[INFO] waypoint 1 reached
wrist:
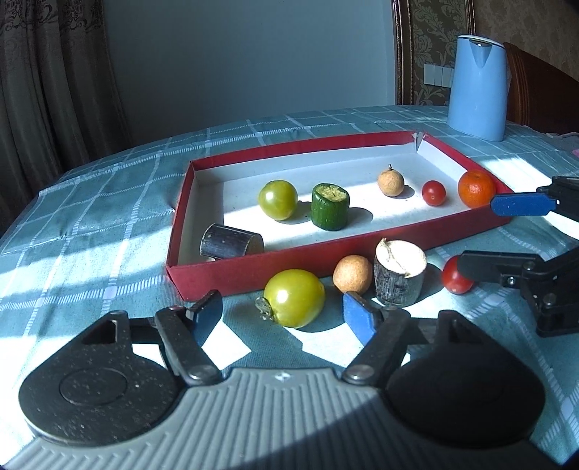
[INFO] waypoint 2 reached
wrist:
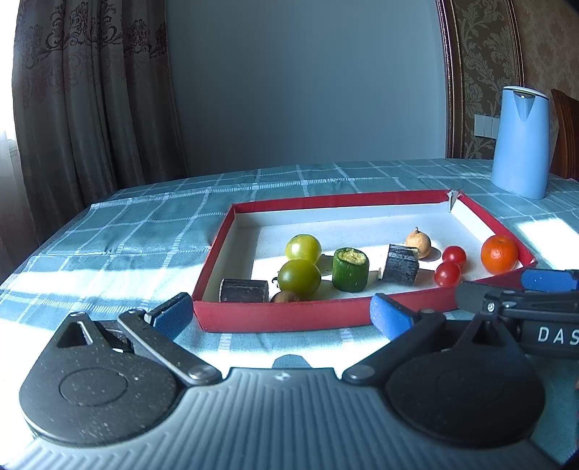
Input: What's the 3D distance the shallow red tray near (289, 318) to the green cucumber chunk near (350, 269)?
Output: 7.1 cm
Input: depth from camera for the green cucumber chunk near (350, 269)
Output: 22.1 cm
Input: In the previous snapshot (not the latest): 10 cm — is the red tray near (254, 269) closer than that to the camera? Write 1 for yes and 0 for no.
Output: 0
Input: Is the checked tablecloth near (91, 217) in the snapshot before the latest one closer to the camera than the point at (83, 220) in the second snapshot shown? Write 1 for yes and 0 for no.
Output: 1
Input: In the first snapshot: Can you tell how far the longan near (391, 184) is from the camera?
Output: 25.0 cm
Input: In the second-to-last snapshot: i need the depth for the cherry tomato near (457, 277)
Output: 14.9 cm
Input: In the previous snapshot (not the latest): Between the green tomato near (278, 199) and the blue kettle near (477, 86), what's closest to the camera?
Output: The green tomato
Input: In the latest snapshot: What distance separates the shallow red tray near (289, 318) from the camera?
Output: 18.2 cm
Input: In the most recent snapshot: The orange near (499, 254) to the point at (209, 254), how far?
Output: 28.1 cm
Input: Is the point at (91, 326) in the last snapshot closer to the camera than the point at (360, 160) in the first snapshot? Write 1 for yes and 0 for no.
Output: 1
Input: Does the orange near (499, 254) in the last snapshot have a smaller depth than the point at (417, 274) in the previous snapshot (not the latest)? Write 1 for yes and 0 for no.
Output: 0
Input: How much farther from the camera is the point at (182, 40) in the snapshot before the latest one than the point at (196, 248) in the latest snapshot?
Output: 54.4 cm
